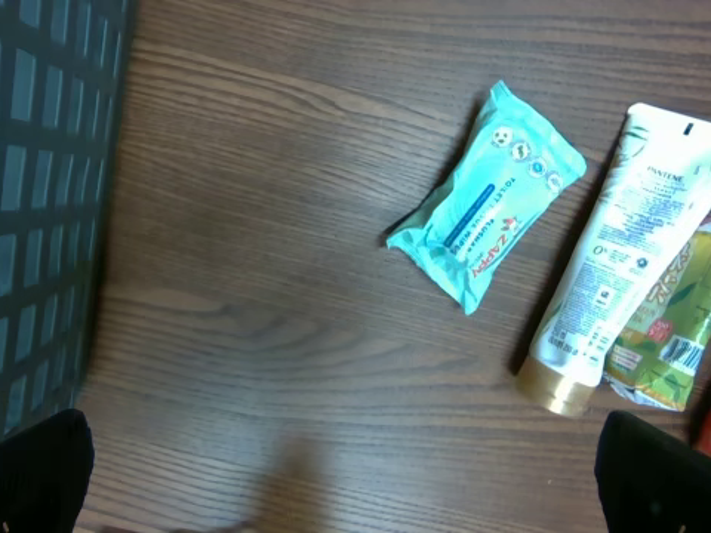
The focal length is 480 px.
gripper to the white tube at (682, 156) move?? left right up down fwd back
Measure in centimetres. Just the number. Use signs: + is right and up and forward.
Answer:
(+22.4, +0.2, +23.9)
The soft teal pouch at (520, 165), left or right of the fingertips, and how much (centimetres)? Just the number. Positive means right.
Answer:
+11.7
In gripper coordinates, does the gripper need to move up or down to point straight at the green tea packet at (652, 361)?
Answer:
down
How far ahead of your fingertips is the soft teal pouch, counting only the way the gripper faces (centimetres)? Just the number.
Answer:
23.2
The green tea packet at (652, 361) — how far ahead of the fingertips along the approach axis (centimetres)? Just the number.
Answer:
17.6
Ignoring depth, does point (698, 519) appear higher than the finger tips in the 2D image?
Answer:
no
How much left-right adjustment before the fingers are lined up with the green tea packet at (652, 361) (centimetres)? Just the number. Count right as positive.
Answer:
+20.1
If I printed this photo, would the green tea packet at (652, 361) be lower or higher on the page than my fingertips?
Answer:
higher
